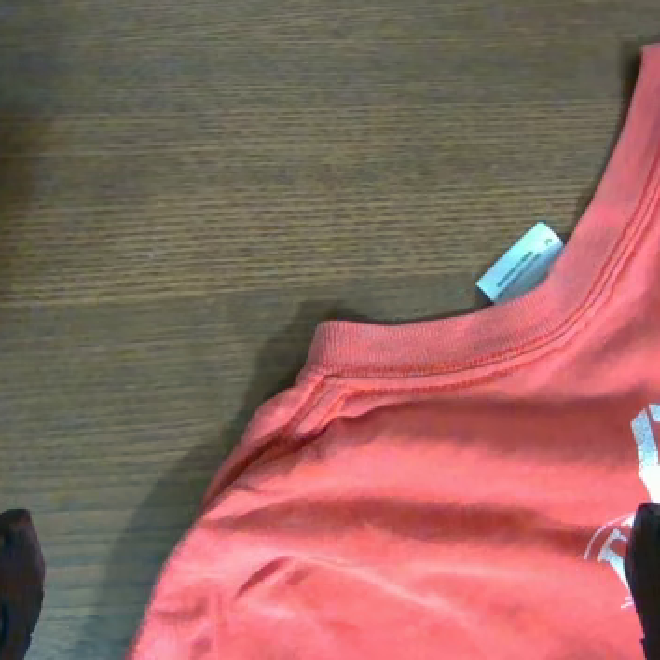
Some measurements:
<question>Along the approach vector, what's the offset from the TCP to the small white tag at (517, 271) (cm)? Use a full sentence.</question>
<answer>Depth-wise, along the approach, the small white tag at (517, 271) lies in front of the fingers by 13.2 cm.</answer>
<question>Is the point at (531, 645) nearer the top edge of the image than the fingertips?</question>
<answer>No.</answer>
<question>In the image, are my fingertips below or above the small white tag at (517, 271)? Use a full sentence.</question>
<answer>In the image, the fingertips are below the small white tag at (517, 271).</answer>
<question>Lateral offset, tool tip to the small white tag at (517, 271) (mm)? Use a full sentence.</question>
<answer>The off-center distance of the small white tag at (517, 271) from the gripper centerline is 64 mm right.</answer>
